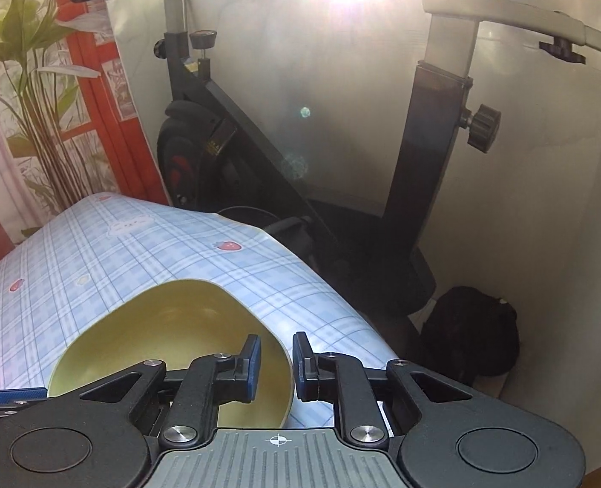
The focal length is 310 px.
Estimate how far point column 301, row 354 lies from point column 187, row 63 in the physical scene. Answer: ~0.706 m
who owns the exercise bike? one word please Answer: unknown
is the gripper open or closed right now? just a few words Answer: it's open
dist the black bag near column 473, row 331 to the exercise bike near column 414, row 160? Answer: They're about 0.436 m apart.
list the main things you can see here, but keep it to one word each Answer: bowl, tablecloth, bike, plant, gripper, wall
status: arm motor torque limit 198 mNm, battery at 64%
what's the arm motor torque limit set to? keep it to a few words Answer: 198 mNm
